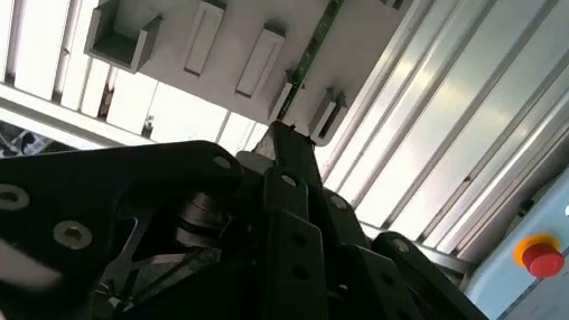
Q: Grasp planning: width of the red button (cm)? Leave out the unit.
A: 3.1
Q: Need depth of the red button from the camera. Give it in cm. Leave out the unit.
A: 36.1
